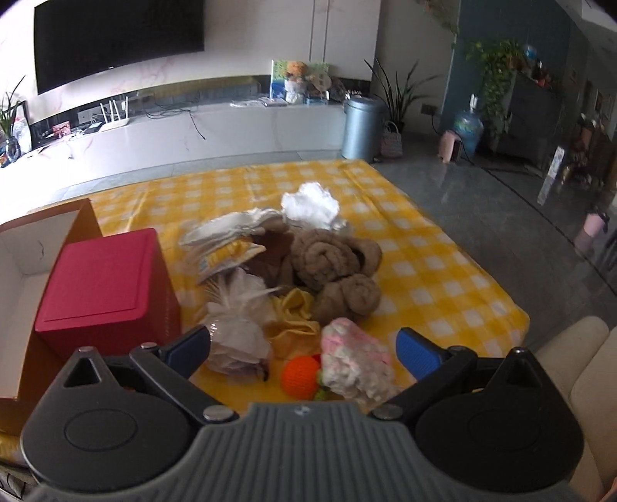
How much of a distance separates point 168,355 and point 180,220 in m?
0.420

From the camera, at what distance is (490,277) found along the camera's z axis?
419mm

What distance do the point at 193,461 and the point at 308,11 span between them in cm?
210.7

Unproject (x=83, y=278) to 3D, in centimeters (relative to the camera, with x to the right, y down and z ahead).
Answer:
(-20.1, 1.7, 20.7)

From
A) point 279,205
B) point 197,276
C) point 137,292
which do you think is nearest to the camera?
point 137,292

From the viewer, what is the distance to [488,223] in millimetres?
1348

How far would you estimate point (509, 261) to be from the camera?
111.2 cm

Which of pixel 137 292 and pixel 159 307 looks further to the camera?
pixel 159 307

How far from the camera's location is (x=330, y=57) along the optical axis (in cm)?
163.1

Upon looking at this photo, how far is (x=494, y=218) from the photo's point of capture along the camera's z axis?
4.554ft

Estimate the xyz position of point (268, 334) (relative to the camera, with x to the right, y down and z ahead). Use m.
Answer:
(-0.038, 0.080, 0.300)

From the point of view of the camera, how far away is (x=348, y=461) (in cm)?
4.1

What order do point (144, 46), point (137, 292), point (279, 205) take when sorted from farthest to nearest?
point (144, 46) → point (279, 205) → point (137, 292)

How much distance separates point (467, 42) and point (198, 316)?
2773 mm

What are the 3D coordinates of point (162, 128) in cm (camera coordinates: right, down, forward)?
(-83.1, -77.0, 142.9)

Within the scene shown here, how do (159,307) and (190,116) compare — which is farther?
(190,116)

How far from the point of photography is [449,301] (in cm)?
37.0

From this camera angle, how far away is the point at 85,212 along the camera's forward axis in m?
0.301

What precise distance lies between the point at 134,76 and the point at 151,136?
485 mm

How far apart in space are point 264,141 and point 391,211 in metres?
1.391

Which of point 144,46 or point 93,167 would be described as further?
point 93,167

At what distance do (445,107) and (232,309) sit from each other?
264.3 cm

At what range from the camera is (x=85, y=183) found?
1419mm
